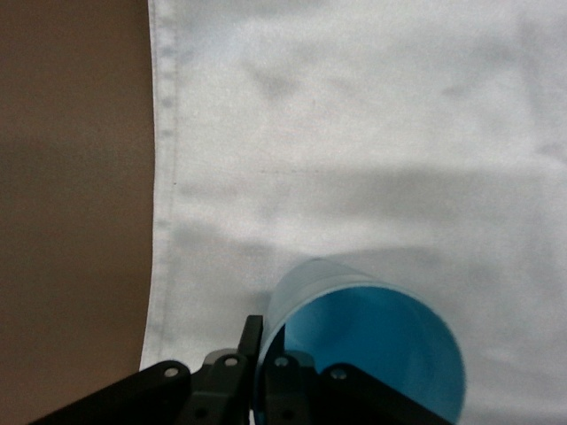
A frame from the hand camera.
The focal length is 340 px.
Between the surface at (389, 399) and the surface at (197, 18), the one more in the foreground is the surface at (389, 399).
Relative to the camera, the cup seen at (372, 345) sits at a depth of 18.8 cm.
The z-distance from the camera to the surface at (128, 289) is 20.9 cm.
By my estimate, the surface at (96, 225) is 20.3 cm from the camera.
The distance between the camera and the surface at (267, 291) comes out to 20.8 cm.
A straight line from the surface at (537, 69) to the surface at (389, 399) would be 20.7 cm long.
